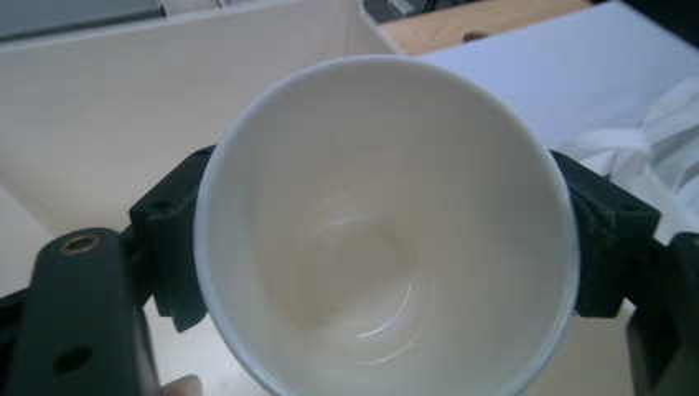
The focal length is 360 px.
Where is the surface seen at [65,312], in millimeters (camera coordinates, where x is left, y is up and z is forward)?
(44, -18, 55)

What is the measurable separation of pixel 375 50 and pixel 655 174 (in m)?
0.259

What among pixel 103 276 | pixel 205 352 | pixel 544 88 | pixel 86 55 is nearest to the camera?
pixel 103 276

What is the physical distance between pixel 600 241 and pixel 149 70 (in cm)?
22.3

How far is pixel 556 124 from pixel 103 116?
0.408 meters

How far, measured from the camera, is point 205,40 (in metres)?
0.201

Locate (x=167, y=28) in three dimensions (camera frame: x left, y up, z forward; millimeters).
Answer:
(97, 90, 189)

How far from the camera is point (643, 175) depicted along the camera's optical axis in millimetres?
281

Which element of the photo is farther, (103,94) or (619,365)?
(619,365)

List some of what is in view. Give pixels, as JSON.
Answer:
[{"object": "white cup", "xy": [383, 223]}]

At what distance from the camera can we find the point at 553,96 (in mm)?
407

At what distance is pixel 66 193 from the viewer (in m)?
0.235

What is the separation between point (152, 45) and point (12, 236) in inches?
6.15

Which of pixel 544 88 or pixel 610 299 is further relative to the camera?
pixel 544 88

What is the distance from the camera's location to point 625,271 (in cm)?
7.5

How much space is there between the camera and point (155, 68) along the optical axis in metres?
0.201

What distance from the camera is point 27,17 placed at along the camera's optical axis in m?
1.227

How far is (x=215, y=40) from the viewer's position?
0.667 feet
